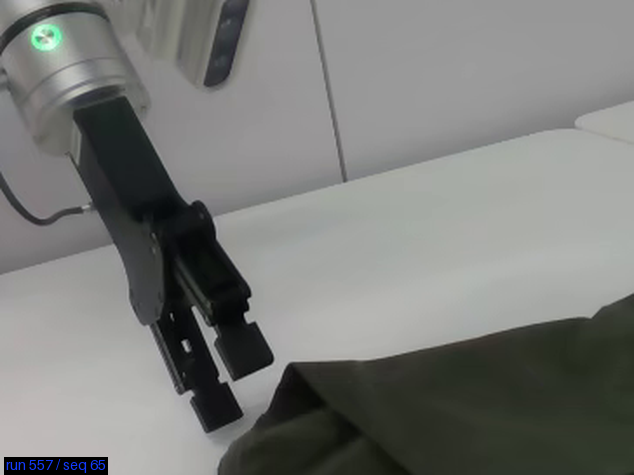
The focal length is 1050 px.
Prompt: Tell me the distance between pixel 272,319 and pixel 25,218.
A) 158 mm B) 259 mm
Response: B

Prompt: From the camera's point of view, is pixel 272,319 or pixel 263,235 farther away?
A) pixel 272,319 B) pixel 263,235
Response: B

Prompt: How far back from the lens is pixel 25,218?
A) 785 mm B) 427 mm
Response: A

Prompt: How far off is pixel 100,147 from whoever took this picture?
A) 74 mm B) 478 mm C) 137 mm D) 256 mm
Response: B

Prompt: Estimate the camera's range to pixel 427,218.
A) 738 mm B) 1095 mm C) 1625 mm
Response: A

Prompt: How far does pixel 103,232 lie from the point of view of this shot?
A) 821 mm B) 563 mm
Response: A

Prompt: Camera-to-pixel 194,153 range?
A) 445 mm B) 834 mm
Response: B

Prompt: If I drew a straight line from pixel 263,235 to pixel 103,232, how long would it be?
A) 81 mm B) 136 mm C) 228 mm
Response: B

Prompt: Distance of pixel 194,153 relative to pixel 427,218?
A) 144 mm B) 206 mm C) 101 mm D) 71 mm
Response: B

